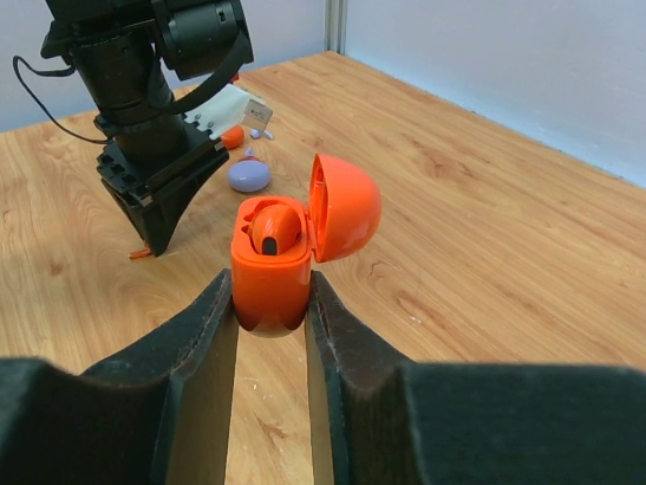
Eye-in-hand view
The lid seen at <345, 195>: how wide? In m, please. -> 0.019m
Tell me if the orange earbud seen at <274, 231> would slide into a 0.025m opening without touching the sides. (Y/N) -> Y
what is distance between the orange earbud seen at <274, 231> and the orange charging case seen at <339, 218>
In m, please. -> 0.016m
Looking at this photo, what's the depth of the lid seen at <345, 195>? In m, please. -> 0.109m
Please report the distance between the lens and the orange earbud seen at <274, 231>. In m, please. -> 0.111m
